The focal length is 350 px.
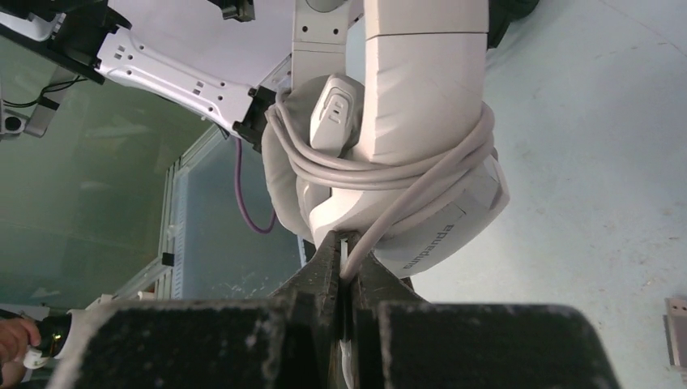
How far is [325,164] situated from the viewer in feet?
0.486

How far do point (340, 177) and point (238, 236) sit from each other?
0.544 m

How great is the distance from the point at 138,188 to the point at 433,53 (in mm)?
1477

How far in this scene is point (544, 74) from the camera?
14.40 inches

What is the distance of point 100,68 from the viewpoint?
42.6 cm

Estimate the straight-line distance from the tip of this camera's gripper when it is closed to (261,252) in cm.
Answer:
46.1

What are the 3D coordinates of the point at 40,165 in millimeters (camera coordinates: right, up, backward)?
(-1033, 99, -1164)

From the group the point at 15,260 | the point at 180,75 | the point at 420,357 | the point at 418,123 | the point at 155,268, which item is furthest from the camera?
the point at 15,260

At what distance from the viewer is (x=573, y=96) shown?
0.340 meters

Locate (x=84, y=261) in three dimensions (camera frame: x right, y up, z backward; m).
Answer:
(-1.122, -0.284, -1.477)

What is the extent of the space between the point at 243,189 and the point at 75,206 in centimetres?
103.1

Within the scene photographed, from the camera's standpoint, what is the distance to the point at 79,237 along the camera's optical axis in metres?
1.391

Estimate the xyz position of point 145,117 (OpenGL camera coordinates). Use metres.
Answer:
(-0.688, 0.264, -1.183)

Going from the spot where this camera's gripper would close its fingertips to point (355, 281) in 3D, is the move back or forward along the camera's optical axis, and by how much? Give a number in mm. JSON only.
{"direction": "back", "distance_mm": 59}

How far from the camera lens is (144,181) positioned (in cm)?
133.3

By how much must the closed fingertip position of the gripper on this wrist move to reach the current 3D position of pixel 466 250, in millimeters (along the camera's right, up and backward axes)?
(125, -39, -211)

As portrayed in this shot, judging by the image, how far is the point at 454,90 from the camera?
128mm

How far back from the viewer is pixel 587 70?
33.9 centimetres

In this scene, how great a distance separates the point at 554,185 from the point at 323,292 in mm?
318

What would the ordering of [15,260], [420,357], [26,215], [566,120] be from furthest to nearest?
[15,260]
[26,215]
[566,120]
[420,357]

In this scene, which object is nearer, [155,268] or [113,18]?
[113,18]

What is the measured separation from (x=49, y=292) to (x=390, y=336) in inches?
80.09

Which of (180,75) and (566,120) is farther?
(180,75)

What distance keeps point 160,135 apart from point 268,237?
873 mm

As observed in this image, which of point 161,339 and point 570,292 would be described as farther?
point 570,292

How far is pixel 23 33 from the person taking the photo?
14.93 inches

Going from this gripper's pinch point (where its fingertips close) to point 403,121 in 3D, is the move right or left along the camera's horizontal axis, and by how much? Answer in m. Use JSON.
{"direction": "right", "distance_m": 0.022}
